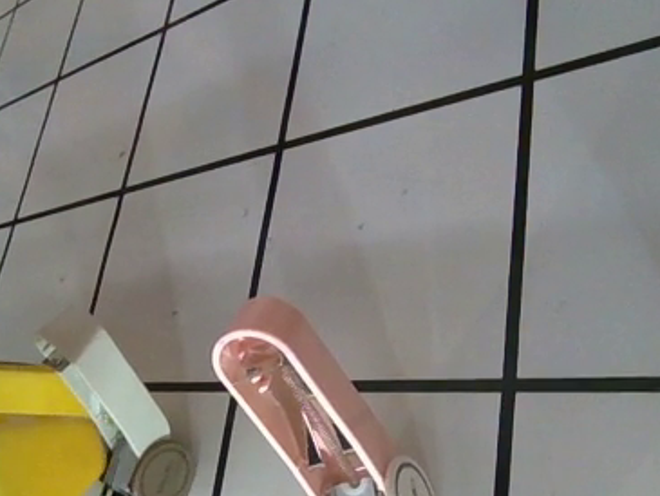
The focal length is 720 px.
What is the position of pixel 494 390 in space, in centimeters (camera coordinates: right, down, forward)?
(4.5, 3.9, 20.1)

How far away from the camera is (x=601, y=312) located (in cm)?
19.4

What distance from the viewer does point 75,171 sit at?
1.266 feet

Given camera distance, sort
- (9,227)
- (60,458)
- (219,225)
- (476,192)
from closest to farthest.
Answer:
1. (60,458)
2. (476,192)
3. (219,225)
4. (9,227)

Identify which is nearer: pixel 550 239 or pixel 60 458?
pixel 60 458

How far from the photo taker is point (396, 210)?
0.809ft

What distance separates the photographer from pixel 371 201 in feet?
0.836

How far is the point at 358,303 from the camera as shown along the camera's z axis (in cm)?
23.9

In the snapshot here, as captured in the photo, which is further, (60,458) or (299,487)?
(299,487)

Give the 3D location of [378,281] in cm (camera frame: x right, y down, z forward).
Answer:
(1.6, 1.1, 23.9)

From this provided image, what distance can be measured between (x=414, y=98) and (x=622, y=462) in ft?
0.466

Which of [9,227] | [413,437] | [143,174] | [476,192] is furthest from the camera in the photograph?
[9,227]

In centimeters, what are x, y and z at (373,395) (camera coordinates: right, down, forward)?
(1.3, 4.6, 22.1)

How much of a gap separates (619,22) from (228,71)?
0.172 m

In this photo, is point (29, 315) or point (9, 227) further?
point (9, 227)

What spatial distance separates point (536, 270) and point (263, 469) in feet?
0.349

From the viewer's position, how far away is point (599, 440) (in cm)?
18.0

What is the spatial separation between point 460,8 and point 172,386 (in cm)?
17.5

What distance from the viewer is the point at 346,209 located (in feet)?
0.852

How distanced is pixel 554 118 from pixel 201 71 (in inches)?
7.30

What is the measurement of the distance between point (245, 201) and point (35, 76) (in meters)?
0.257

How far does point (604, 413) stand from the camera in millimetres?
182

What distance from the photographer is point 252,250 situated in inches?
10.96
